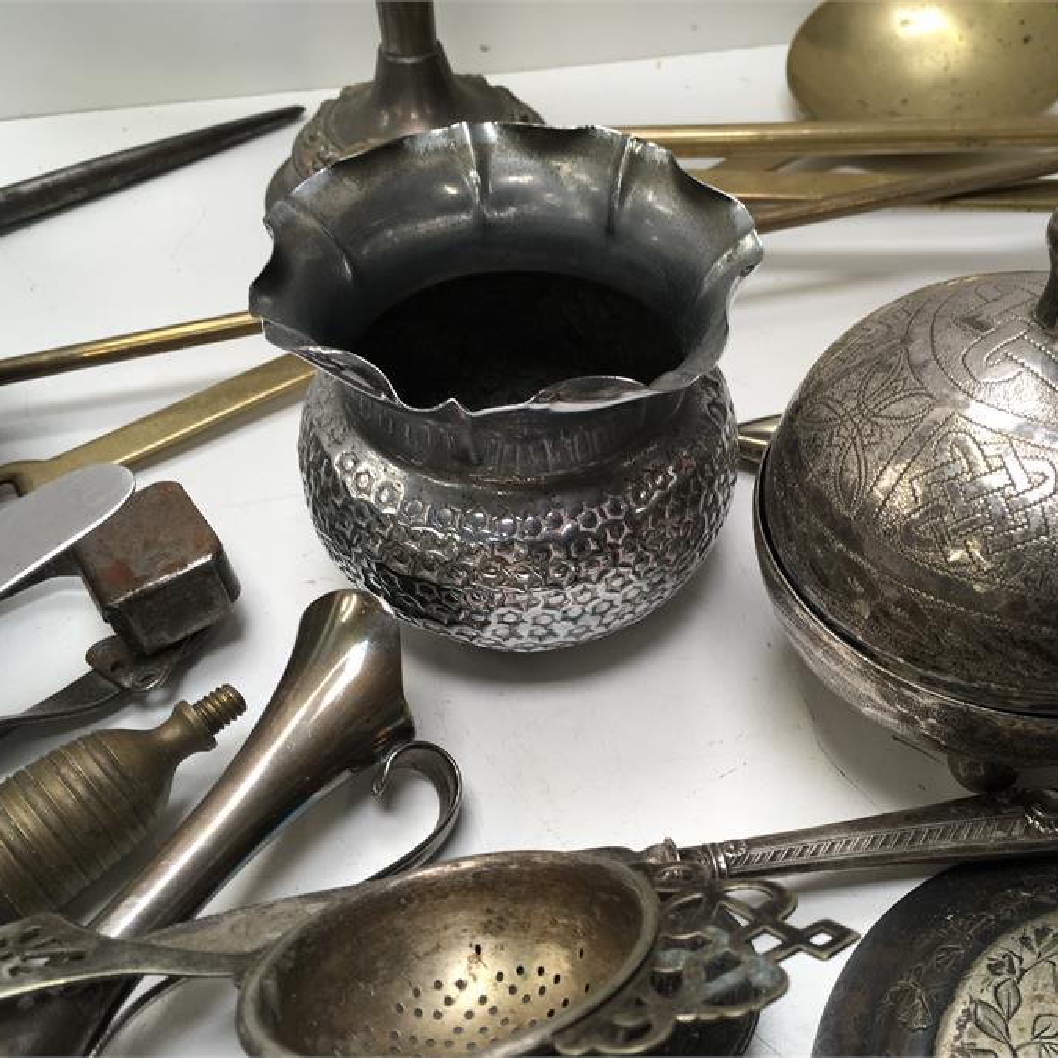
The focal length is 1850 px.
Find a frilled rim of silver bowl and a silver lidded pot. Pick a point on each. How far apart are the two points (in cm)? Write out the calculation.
Frilled rim of silver bowl: pixel (503, 231), depth ≈ 41.6 cm
Silver lidded pot: pixel (1032, 510), depth ≈ 34.3 cm
Gap across the image ≈ 12.1 cm
Depth gap = 41.6 − 34.3 = 7.3 cm
Total distance = √(gap across the image² + depth gap²) = √(12.1² + 7.3²) = 14.1 cm
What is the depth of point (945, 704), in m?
0.357
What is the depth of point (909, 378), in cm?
36.1
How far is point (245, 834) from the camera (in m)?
0.371
